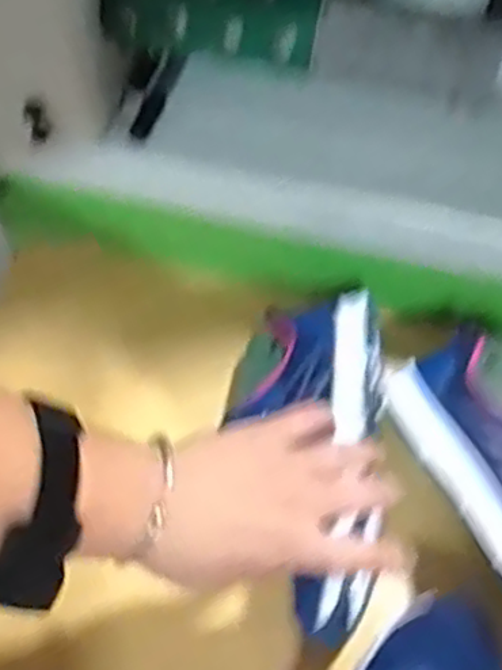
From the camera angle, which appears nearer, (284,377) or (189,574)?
(189,574)

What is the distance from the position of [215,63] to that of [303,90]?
6.3 centimetres

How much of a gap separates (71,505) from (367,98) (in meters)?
0.33

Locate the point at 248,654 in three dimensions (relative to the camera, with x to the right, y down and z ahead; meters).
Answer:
(0.000, 0.207, 0.565)

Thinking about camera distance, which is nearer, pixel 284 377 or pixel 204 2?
pixel 204 2

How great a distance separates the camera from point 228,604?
0.58m

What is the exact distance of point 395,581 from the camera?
609 mm

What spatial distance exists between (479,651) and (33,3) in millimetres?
510

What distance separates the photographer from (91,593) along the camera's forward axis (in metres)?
0.57

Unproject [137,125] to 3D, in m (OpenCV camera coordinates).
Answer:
(-0.081, -0.152, 0.598)

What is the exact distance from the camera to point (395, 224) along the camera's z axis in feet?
1.96

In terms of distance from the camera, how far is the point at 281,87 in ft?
1.85

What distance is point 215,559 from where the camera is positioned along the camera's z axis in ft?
1.43

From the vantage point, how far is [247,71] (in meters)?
0.56

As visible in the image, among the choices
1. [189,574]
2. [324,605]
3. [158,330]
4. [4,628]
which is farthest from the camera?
[158,330]

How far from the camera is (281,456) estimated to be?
46.3cm

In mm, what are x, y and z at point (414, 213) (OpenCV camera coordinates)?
(118, -88, 591)

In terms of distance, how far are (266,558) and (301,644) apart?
0.15 metres

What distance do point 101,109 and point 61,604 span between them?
357 millimetres

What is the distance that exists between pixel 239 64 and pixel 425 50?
0.413 ft

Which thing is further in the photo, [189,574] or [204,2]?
[204,2]

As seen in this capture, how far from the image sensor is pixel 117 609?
0.57 m

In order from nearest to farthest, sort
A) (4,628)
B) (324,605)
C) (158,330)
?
(324,605), (4,628), (158,330)
